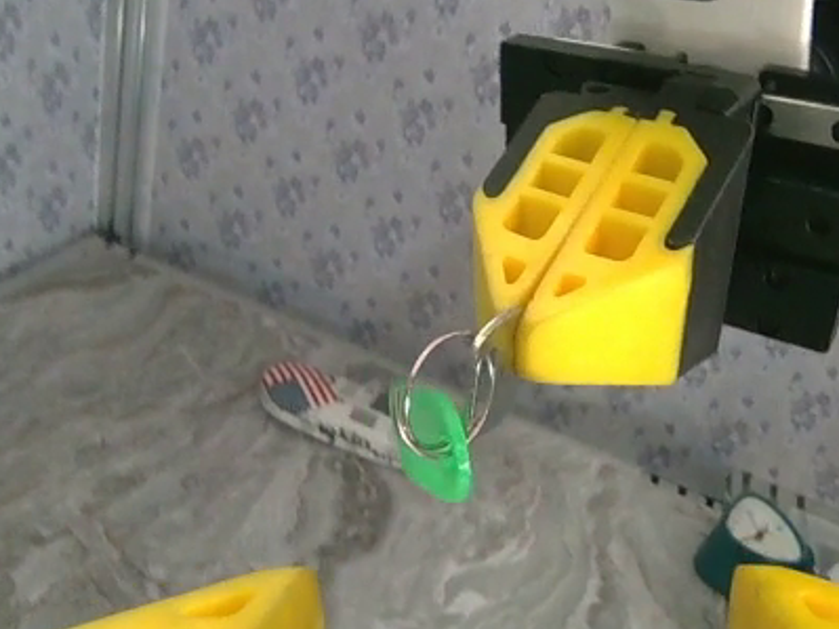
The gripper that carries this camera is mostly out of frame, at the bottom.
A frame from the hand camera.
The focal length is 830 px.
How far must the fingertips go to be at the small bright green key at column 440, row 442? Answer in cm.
approx. 6.3 cm

